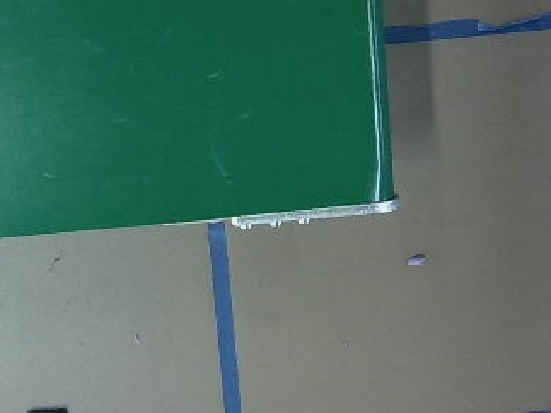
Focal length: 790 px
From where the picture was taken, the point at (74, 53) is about 360 mm away.
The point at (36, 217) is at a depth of 376 mm.
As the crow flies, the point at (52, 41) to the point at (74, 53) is 12 mm.
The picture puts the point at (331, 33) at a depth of 363 mm.
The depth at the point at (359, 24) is 363 mm.
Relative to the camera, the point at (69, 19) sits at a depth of 356 mm.
